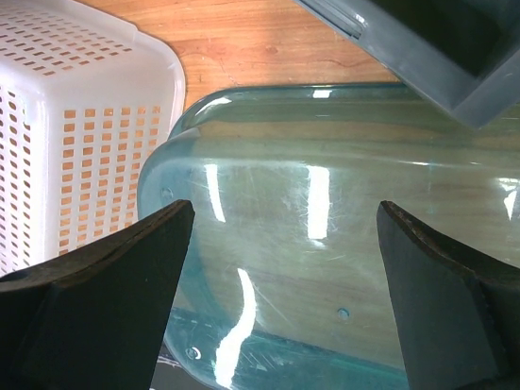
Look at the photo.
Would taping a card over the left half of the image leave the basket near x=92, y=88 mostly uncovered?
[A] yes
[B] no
B
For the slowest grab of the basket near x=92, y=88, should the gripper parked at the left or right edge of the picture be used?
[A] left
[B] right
B
